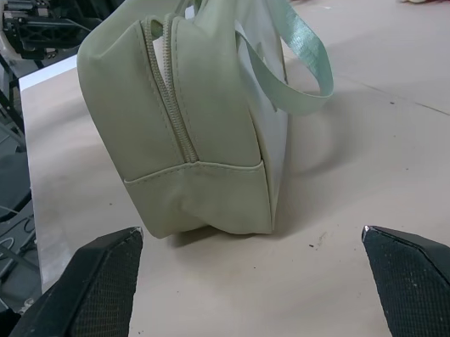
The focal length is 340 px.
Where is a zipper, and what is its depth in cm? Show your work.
Position in the image: (154, 29)
Opposite edges: (158, 21), (179, 145)
Size in pixels = √((179 - 158)² + (145 - 21)²) = 126 px
True size ≈ 6.5 cm
Distance from the camera = focal length × true size / size in pixels = 340 × 6.5 / 126 = 17.5 cm
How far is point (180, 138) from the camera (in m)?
0.192
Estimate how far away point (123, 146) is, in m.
0.197
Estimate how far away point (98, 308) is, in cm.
6.7
